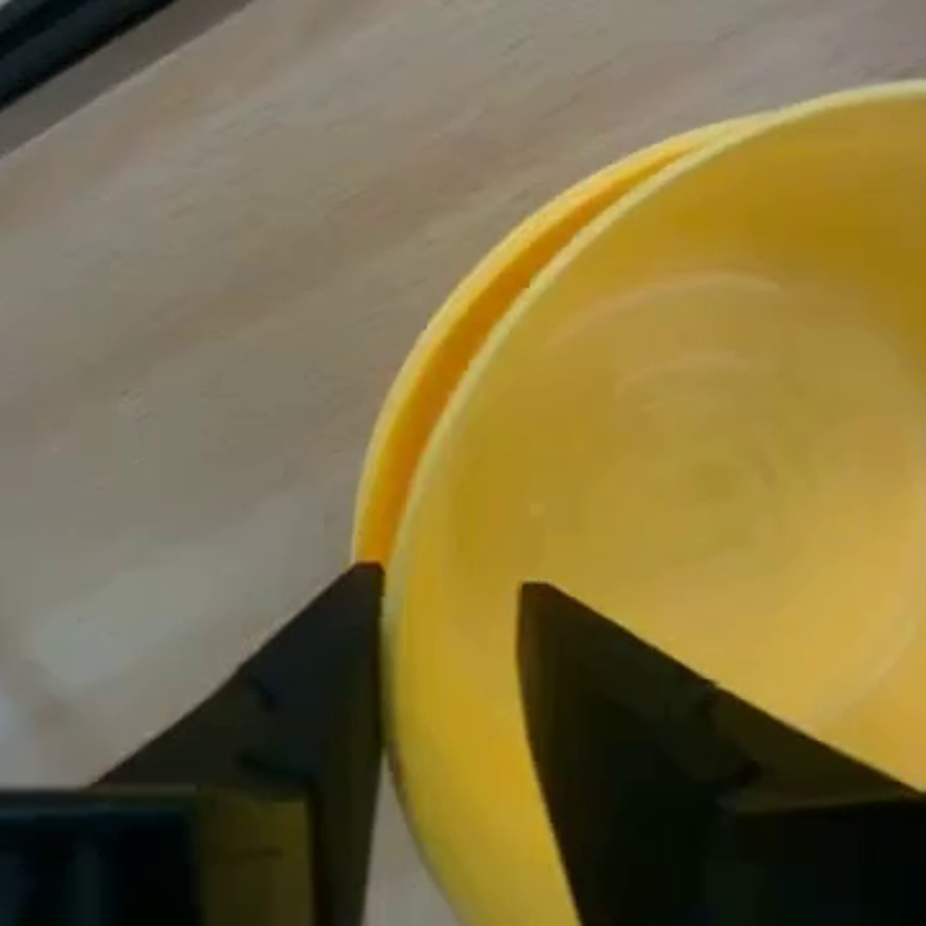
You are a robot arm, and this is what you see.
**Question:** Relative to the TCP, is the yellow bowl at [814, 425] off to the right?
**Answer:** Yes.

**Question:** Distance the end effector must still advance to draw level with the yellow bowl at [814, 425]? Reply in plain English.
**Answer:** Along the tool axis, the yellow bowl at [814, 425] sits beyond the tool tip by 3.9 cm.

